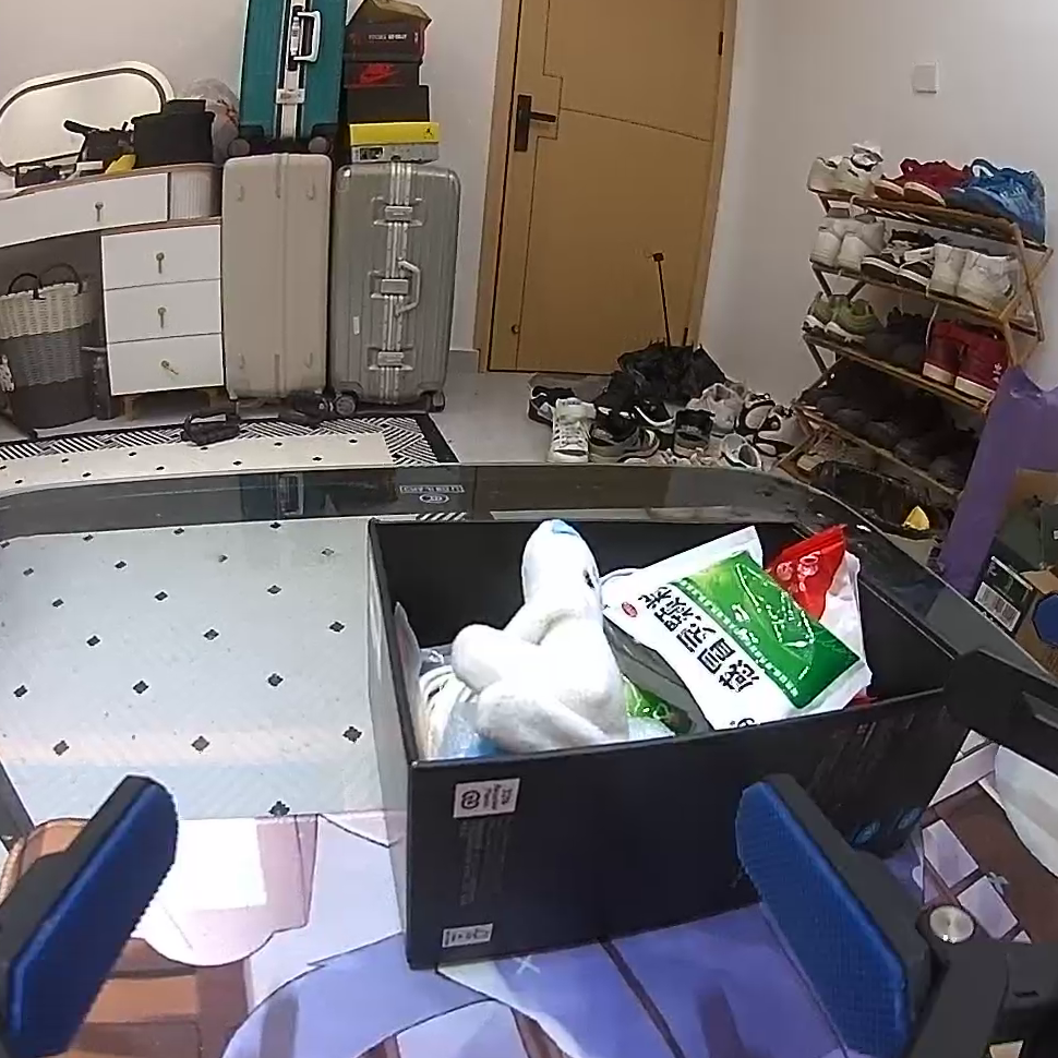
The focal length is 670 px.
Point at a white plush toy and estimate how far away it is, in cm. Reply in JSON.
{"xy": [545, 675], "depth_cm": 14.7}
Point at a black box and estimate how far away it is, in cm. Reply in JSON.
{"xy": [515, 857], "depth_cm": 13.8}
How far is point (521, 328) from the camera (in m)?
2.36
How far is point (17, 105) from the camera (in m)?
1.38
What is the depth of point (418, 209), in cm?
159.9
